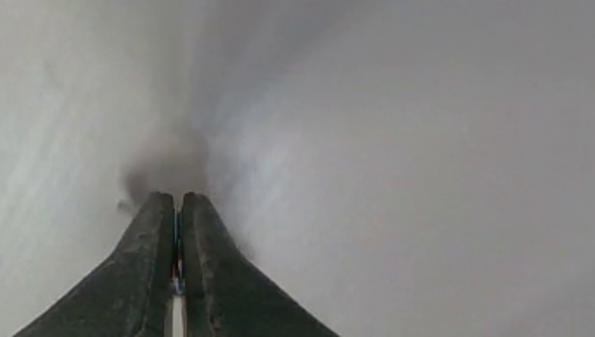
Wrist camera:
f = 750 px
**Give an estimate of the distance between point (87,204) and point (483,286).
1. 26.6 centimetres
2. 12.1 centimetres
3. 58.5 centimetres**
2.

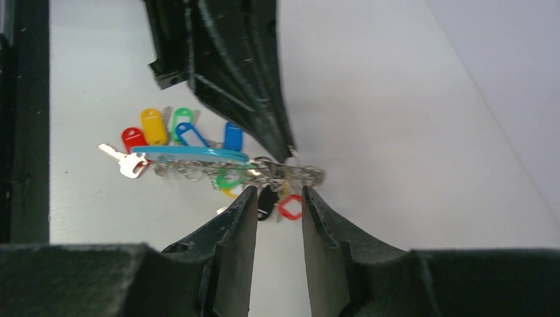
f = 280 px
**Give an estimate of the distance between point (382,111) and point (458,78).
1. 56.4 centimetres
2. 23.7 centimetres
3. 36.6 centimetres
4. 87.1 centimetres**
2.

